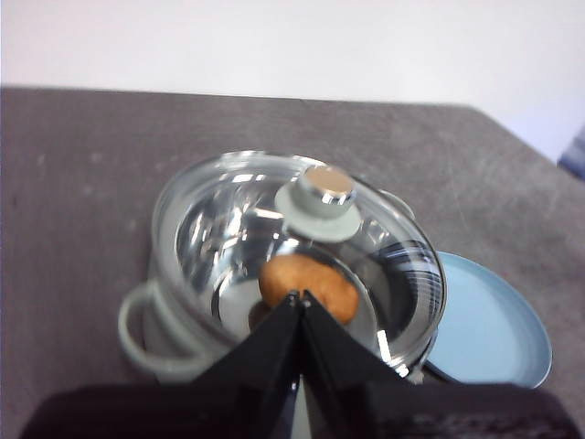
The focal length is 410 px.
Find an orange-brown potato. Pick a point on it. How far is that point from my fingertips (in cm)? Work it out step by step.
Where the fingertips would meet: at (299, 303), depth ≈ 13.3 cm
Orange-brown potato: at (285, 273), depth ≈ 36.2 cm
Ahead = object depth - fingertip depth = 36.2 - 13.3 = 22.9 cm
Right of the fingertips ≈ -1.2 cm
Down from the fingertips ≈ 2.0 cm
Total distance = √(ahead² + right² + down²) = √(22.9² + (-1.2)² + 2.0²) = 23.0 cm
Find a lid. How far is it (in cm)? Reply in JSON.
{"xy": [239, 209], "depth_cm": 41.1}
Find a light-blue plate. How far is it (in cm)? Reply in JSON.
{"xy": [492, 338], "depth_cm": 50.0}
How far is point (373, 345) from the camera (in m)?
0.353
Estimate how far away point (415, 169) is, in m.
0.795
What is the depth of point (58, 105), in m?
0.647
